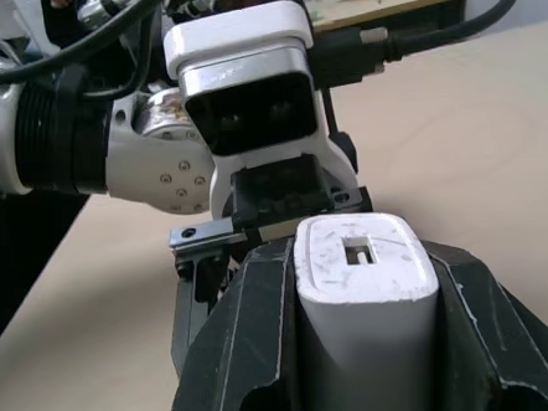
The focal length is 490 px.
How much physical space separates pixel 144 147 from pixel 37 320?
0.129 metres

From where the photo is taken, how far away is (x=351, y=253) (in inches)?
3.17

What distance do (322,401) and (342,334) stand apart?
13 mm

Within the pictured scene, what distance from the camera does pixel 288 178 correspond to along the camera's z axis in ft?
0.610

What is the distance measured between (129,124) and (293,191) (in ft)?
0.383

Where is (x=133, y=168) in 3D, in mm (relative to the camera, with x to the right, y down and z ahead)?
(-73, -19, 261)

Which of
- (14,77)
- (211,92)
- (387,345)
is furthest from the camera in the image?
(14,77)

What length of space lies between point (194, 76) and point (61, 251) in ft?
0.945

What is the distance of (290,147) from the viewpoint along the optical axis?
0.188m

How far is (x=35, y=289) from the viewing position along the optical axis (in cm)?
34.3

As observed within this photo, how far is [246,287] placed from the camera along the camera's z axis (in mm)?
73

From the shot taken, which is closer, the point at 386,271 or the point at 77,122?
the point at 386,271

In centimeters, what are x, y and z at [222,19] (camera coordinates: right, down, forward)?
(-1.6, -5.9, 15.8)

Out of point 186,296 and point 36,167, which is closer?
point 186,296

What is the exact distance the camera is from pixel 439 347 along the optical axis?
0.071 metres

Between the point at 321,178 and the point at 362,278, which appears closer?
the point at 362,278

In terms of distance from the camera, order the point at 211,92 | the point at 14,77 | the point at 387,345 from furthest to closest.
the point at 14,77, the point at 211,92, the point at 387,345

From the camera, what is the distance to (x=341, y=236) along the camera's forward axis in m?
0.082

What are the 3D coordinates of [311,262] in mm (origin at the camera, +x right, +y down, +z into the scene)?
(6, 9, 76)

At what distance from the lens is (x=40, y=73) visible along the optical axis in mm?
198

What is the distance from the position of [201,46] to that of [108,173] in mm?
128

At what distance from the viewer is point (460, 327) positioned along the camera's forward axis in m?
0.064

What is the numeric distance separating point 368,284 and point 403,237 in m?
0.014
